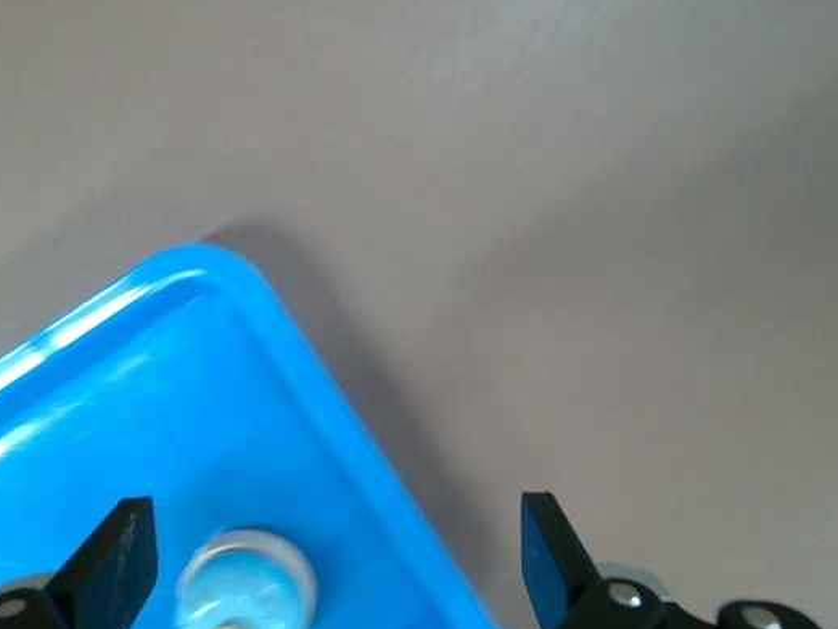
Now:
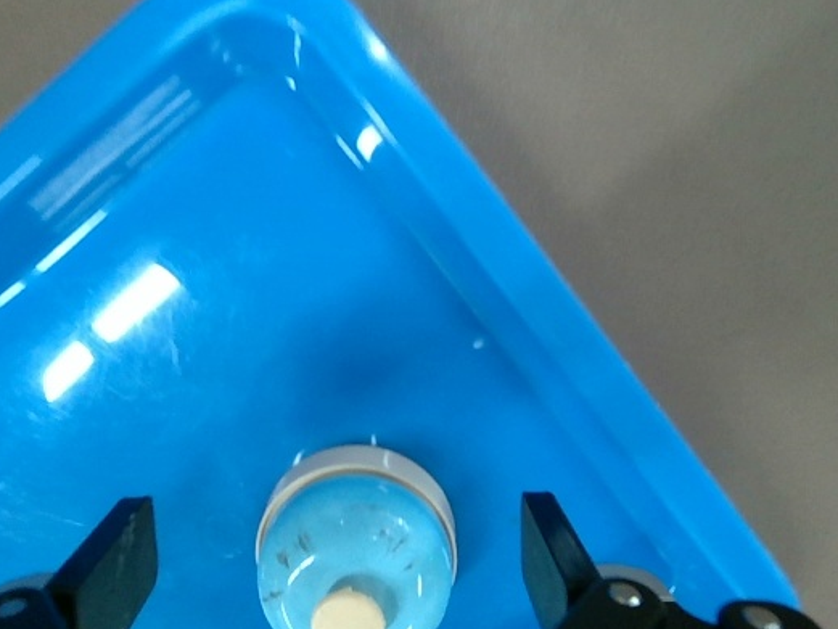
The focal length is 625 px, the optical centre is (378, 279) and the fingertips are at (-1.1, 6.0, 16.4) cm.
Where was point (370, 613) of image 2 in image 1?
out of view
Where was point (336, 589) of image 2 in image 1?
[223, 626]
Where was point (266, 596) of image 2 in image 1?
[177, 626]
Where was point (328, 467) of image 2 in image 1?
[231, 544]
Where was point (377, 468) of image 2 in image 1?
[263, 548]
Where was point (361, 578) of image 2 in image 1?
[240, 620]
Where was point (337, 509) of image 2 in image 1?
[232, 573]
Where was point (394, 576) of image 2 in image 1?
[262, 621]
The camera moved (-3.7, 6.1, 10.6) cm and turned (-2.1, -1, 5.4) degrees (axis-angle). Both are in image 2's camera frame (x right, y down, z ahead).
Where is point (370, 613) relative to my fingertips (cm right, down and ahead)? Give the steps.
In image 1: out of view, so can't triangulate
Depth ≈ 16.7 cm
Right of the camera = (x − centre x) × depth ÷ focal length = (370 − 378) × 16.7 ÷ 625 = -0.2 cm
Down from the camera = (y − centre y) × depth ÷ focal length = (613 − 279) × 16.7 ÷ 625 = 8.9 cm
From the fingertips = (right, down, depth) − fingertips = (-0.2, 8.9, 16.7) − (-1.1, 6.0, 16.4) = (0.9, 2.9, 0.3) cm
Between the fingers? no
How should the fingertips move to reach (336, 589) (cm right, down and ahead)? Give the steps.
In image 1: (223, 626)
Lens distortion: small
With the camera's turn undone = (223, 626) rotated by (2.1, 1, -5.4) degrees = (269, 608)
Disparity in x = 269 − 336 = -67 px
Pixels from centre = 269 − 378 = -109 px
Depth = (focal length × move right − pixels from centre × move ahead) ÷ disparity = (625 × (-3.7) − (-109) × 10.6) ÷ (-67) = (-2312.5 − (-1155.4)) ÷ (-67) = -1157.1 ÷ (-67) = 17.3 cm
Right of the camera = (x − centre x) × depth ÷ focal length = (336 − 378) × 17.3 ÷ 625 = -1.2 cm
Down from the camera = (y − centre y) × depth ÷ focal length = (589 − 279) × 17.3 ÷ 625 = 8.6 cm
From the fingertips = (right, down, depth) − fingertips = (-1.2, 8.6, 17.3) − (-1.1, 6.0, 16.4) = (-0.1, 2.6, 0.9) cm
Between the fingers? no
